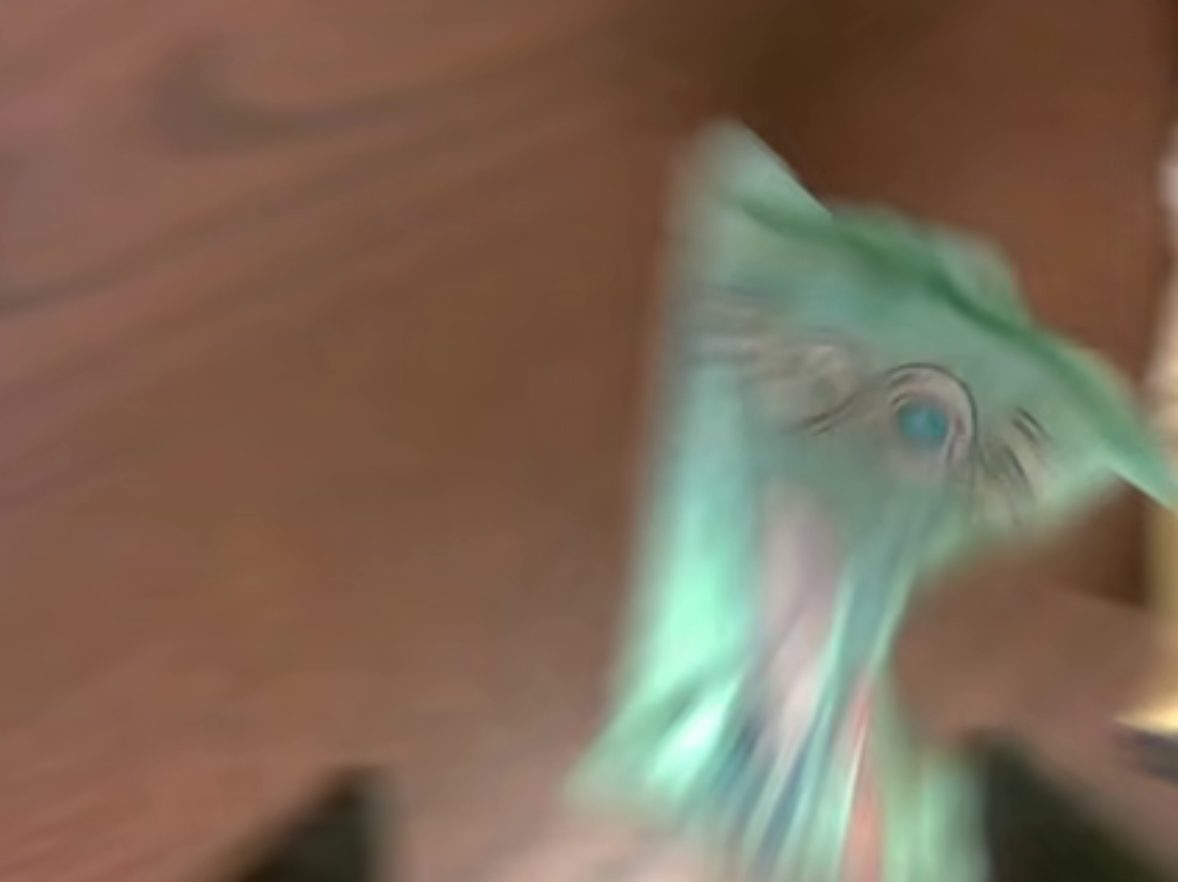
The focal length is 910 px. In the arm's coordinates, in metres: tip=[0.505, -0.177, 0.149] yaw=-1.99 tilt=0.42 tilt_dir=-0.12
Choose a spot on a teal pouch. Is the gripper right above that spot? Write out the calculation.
Teal pouch: at (897, 431)
Where the gripper would land: (722, 598)
Gap right in the image ≈ 0.045 m
Gap up in the image ≈ 0.045 m
Image right, in the arm's axes = (cos(yaw), sin(yaw)) = (cos(-1.99), sin(-1.99)) = (-0.407, -0.913)
Image up, in the arm's axes = (-sin(yaw), cos(yaw)) = (0.913, -0.407)
Move = gap right × image right + gap up × image up = 0.045 × (-0.407, -0.913) + 0.045 × (0.913, -0.407) = (0.023, -0.059) m
Goal = tip + move = (0.505, -0.177) + (0.023, -0.059) = (0.528, -0.236) m
Distance to move = √(0.023² + (-0.059)²) = 0.063 m
Lined up (within 0.02 m)? 0.063 ≥ 0.02, so no
